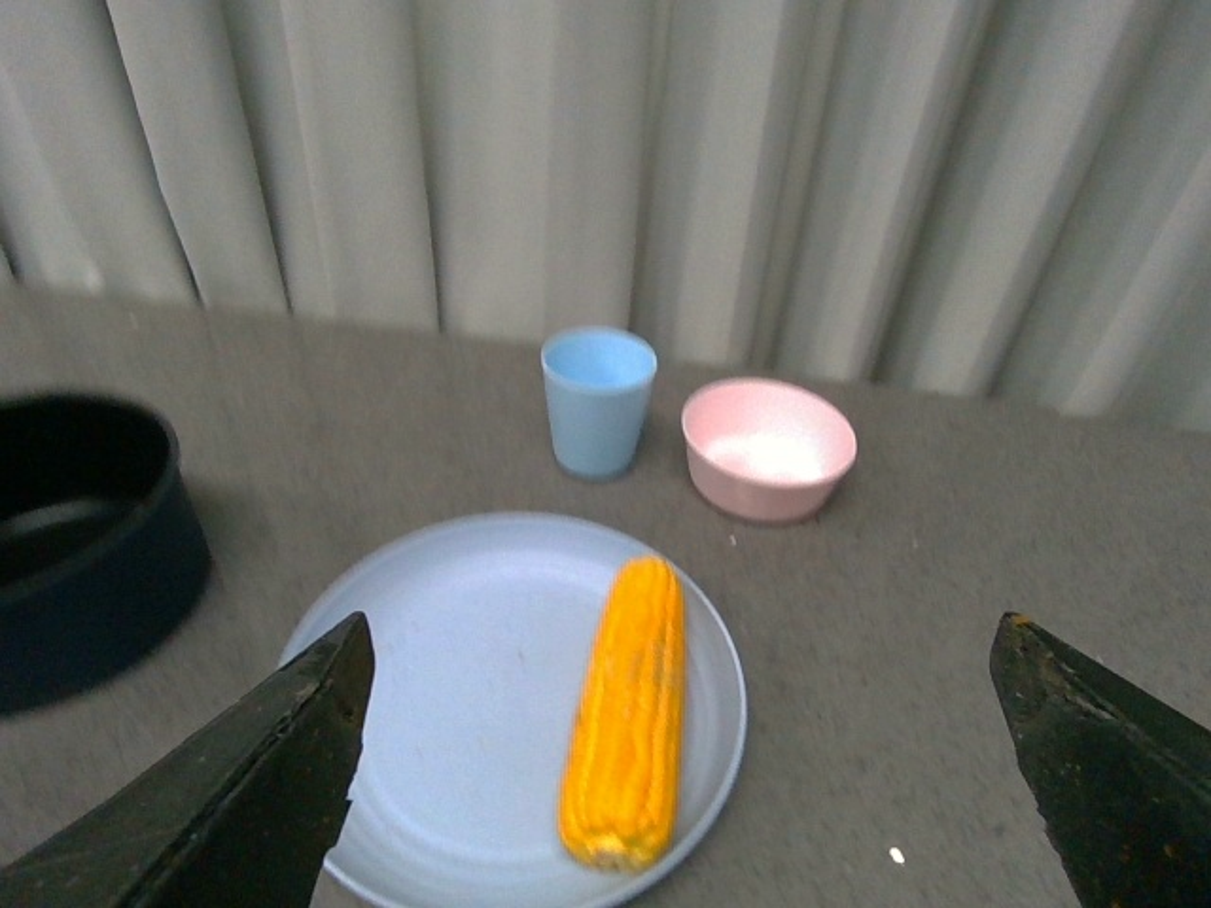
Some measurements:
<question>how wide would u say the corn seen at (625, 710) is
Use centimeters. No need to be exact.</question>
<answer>5 centimeters</answer>
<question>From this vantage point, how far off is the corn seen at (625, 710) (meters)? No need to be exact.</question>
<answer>0.33 meters</answer>
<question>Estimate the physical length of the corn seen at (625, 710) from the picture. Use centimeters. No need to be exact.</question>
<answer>15 centimeters</answer>
